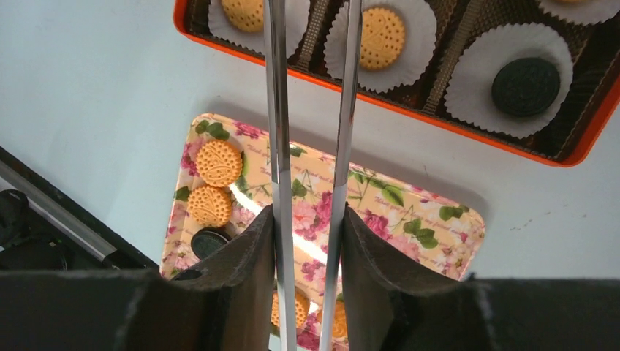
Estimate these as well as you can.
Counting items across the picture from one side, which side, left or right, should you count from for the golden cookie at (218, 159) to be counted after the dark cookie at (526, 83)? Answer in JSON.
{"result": "right"}

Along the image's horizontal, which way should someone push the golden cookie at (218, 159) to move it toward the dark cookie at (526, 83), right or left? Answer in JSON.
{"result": "right"}

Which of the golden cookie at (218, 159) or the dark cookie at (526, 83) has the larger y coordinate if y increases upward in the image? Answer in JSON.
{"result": "the dark cookie"}

